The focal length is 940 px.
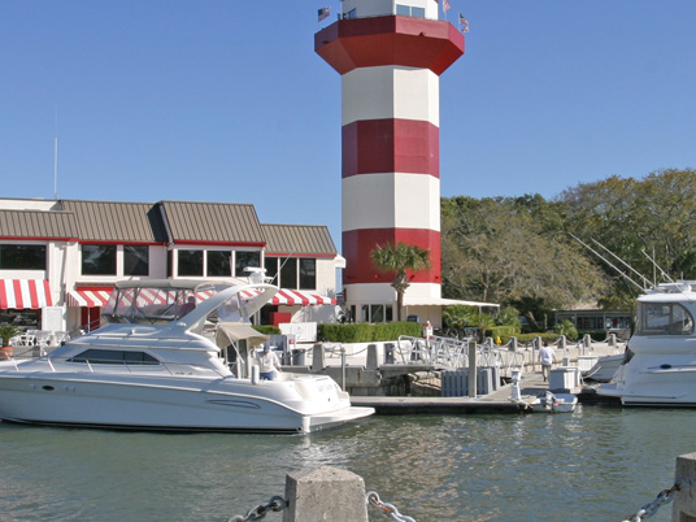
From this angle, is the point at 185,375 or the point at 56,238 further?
the point at 56,238

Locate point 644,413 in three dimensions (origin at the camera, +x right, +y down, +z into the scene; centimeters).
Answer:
(804, 414, 2518)

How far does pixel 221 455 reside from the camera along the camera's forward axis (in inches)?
761

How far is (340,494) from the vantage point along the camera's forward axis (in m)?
4.93

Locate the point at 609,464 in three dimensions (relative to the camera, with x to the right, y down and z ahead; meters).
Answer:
(4.79, 3.72, 17.03)

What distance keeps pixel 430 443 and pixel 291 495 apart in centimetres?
1578

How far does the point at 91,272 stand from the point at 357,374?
18140mm

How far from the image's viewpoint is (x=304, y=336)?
3631 cm

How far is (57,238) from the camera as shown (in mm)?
40930

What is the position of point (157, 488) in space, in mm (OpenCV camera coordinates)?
(-3117, 3747, 15587)

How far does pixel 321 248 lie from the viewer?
46.5m

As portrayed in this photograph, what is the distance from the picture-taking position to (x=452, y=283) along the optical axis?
52.4m

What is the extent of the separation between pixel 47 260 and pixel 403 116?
16.6 metres

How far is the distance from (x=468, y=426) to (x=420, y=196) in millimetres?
20650

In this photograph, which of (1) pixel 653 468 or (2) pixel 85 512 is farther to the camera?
(1) pixel 653 468

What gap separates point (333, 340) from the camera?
34942 millimetres

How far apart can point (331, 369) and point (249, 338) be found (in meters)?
5.18

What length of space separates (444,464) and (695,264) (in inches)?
1435

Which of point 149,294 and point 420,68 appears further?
point 420,68

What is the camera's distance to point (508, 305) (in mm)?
53107

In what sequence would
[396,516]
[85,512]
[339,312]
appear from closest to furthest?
1. [396,516]
2. [85,512]
3. [339,312]

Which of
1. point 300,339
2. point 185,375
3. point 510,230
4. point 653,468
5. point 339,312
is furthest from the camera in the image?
point 510,230

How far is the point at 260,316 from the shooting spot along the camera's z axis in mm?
43709
